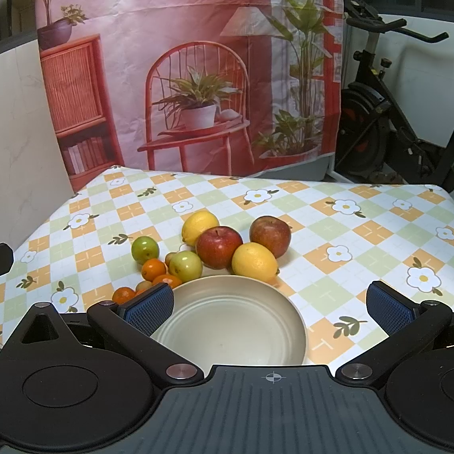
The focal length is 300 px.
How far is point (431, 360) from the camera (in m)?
0.053
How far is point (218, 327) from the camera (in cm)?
34.0
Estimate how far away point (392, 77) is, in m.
1.430
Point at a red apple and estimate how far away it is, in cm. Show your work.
Position in the image: (216, 245)
Edge pixels: (206, 265), (228, 227)
Apparent span = √((228 − 206)² + (265 − 227)²) = 44 px
Physical span ≈ 6.3 cm
Depth = focal length × physical span / apparent span = 300 × 6.3 / 44 = 43.0 cm
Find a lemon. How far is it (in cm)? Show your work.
Position in the image: (253, 260)
Edge pixels: (233, 255), (277, 266)
Apparent span = √((277 − 233)² + (266 − 255)²) = 45 px
Physical span ≈ 6.1 cm
Depth = focal length × physical span / apparent span = 300 × 6.1 / 45 = 40.7 cm
